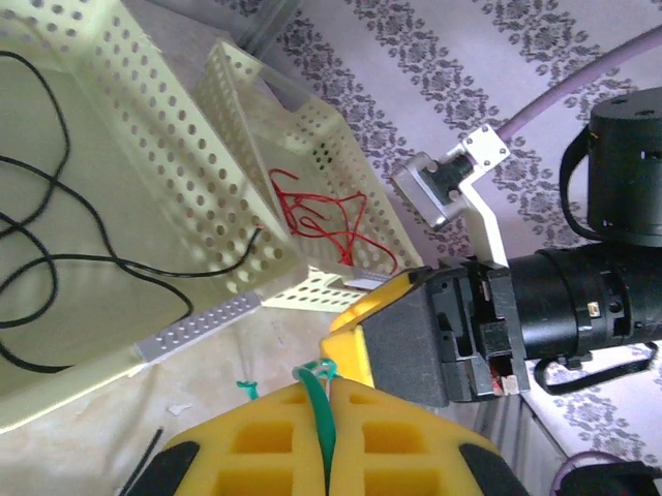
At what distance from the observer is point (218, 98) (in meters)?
0.399

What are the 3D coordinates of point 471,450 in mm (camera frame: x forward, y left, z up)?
(62, -23, -30)

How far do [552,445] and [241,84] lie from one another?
683mm

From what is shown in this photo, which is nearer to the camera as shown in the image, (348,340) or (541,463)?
(348,340)

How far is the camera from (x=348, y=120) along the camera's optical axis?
2.309 feet

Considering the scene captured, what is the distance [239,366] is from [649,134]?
0.272 m

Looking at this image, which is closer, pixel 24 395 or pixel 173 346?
pixel 24 395

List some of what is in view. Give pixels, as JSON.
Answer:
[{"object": "green cable", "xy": [323, 413]}, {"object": "red cable", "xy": [321, 216]}]

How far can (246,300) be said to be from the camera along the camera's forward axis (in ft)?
0.732

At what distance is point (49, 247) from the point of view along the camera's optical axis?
24.9 cm

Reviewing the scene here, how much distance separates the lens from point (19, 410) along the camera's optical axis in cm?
12.7

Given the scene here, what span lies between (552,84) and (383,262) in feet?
1.158

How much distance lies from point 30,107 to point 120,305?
0.568 feet

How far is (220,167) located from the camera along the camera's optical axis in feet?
0.994

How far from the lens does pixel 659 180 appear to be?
0.166 meters

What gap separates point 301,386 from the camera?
0.084 m

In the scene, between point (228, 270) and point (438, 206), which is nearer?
point (438, 206)

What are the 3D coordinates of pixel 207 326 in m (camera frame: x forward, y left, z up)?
(0.195, 0.056, -0.036)
